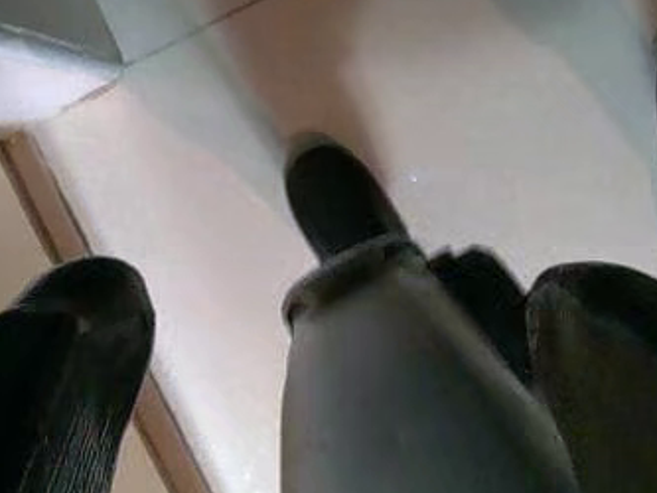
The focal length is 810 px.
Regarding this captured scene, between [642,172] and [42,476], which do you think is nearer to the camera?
[42,476]

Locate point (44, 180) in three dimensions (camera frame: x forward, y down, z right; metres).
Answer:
(0.626, -0.053, -0.228)

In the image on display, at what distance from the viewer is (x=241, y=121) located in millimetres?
617

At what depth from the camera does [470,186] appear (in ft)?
2.070

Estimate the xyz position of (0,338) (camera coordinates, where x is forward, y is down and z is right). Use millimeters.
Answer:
(74, 9, -31)

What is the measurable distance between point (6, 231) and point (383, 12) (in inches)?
12.40

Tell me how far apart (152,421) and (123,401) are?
2.012ft

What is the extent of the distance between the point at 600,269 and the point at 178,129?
549 millimetres

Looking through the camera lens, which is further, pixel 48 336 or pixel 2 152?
pixel 2 152

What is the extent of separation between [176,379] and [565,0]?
42.8cm

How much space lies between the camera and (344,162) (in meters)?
0.615

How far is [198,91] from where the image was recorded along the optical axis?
611mm

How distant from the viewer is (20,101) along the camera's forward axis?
0.520 meters

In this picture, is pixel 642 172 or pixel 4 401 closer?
pixel 4 401

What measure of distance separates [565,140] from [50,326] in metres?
0.590

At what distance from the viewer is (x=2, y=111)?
52.6 centimetres

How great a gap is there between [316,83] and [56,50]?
0.210 m

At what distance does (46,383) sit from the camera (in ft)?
0.223

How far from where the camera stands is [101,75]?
571 mm

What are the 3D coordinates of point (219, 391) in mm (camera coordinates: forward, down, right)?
(671, 121, -92)

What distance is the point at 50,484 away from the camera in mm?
65
